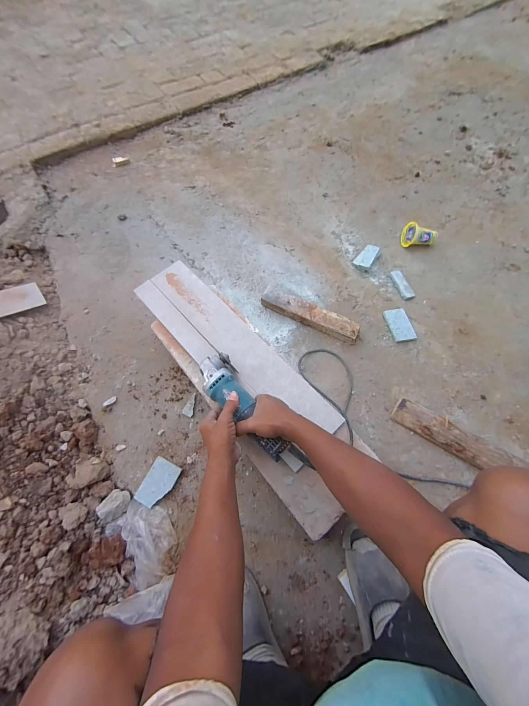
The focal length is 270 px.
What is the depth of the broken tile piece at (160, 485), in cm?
63.1
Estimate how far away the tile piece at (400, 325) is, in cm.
76.5
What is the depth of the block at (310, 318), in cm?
77.6
